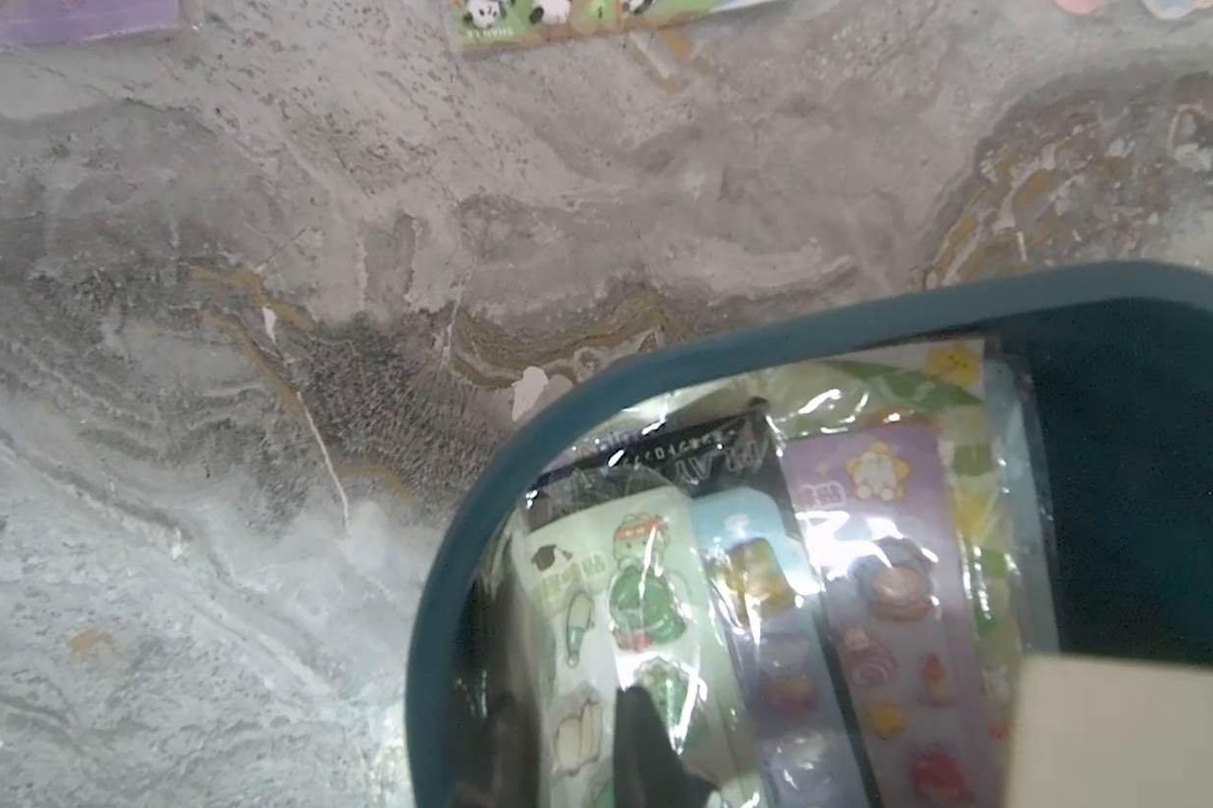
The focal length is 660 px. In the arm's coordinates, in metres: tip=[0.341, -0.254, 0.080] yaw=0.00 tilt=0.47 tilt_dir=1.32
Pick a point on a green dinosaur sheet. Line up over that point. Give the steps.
Green dinosaur sheet: pixel (652, 590)
Spot straight below the gripper: (539, 566)
Error right in the picture ≈ 0.022 m
Error up in the picture ≈ 0.002 m
Picture right, in the arm's axes = (cos(yaw), sin(yaw)) = (cos(0.00), sin(0.00)) = (1.000, 0.000)
Picture up, in the arm's axes = (-sin(yaw), cos(yaw)) = (0.000, 1.000)
Move = error right · picture right + error up · picture up = 0.022 · (1.000, 0.000) + 0.002 · (0.000, 1.000) = (0.022, 0.002) m
New position = tip + move = (0.341, -0.254) + (0.022, 0.002) = (0.363, -0.252) m
Length of the move = √(0.022² + 0.002²) = 0.022 m
Lined up before moving (within 0.02 m)? 0.022 ≥ 0.02, so no
